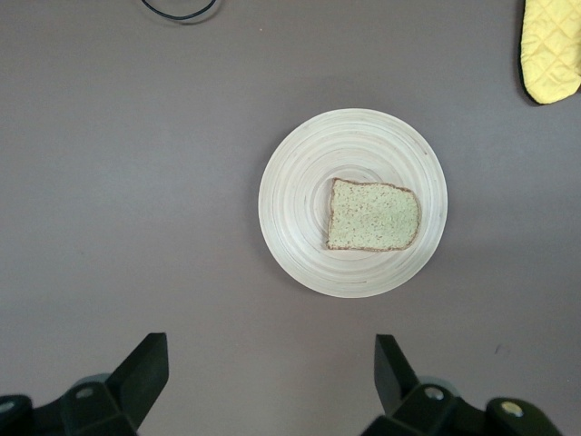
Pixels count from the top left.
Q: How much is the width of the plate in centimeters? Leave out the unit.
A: 30.0
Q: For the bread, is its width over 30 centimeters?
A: No
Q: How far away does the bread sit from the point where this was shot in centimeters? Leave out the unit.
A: 56.9
